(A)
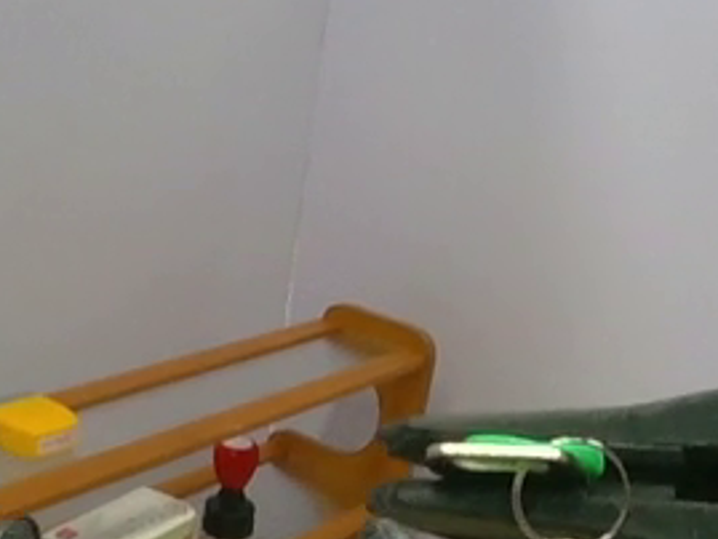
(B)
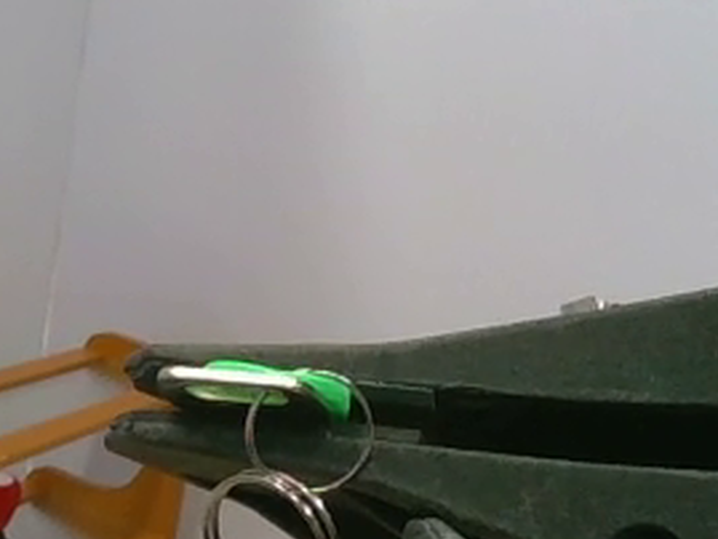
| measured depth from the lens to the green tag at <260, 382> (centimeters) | 15 |
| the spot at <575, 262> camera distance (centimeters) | 77 |
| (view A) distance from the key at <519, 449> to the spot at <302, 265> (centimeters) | 84 |
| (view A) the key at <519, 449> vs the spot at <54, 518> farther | spot at <54, 518> |
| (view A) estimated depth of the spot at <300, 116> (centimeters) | 96 |
